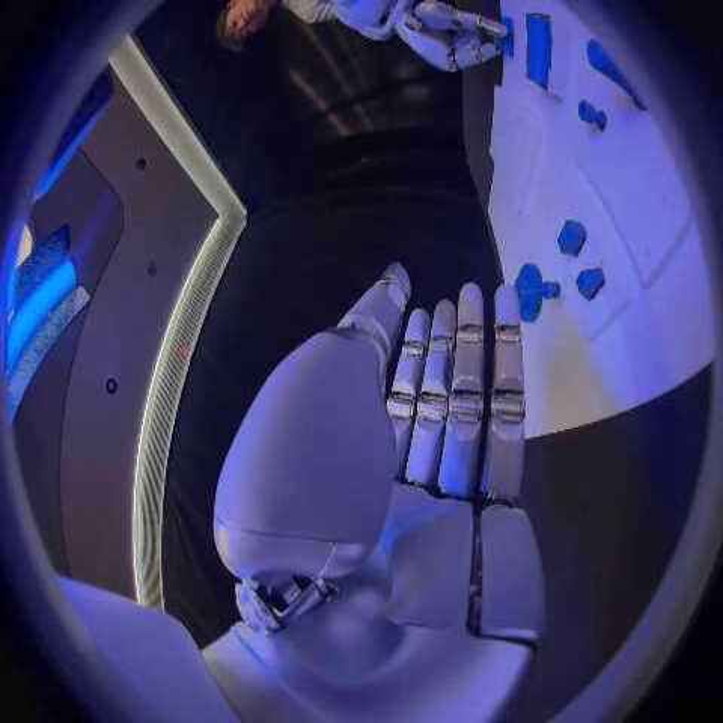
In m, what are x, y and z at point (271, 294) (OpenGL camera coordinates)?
(-0.551, 0.324, -1.134)

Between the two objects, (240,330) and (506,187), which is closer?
(506,187)

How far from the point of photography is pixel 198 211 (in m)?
1.244

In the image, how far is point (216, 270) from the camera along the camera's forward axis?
4.943 feet

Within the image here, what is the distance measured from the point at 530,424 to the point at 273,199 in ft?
6.686

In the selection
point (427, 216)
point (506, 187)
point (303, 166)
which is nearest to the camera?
point (506, 187)

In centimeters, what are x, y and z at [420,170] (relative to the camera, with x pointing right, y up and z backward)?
(31.5, 83.5, -90.8)

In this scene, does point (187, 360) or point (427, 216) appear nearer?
point (427, 216)

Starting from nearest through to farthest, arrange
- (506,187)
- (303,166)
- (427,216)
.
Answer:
(506,187)
(427,216)
(303,166)

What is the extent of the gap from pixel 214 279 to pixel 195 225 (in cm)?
44.0

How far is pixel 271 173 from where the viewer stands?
1.297 meters

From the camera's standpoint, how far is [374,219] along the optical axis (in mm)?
953

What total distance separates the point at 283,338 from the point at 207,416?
84.5cm

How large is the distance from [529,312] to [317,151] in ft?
4.868

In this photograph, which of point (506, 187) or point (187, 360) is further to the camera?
point (187, 360)

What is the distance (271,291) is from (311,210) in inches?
20.48

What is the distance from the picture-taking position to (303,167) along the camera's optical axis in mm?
1190

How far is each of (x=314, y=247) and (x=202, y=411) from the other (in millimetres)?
1234

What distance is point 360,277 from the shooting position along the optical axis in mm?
885

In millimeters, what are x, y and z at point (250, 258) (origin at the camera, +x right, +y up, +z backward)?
(-881, 647, -1380)

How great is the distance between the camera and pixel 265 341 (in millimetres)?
1057

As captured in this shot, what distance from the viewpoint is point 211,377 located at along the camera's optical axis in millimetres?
1242

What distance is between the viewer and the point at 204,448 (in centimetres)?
114.7
